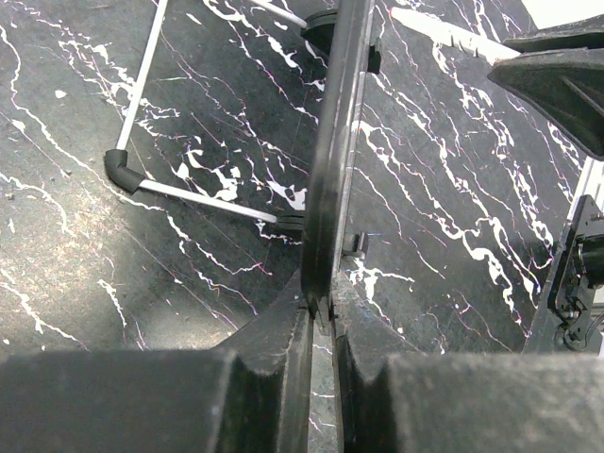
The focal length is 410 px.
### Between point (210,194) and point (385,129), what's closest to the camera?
Point (210,194).

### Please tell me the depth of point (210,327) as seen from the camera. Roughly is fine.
243 mm.

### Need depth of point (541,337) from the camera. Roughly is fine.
417 mm.

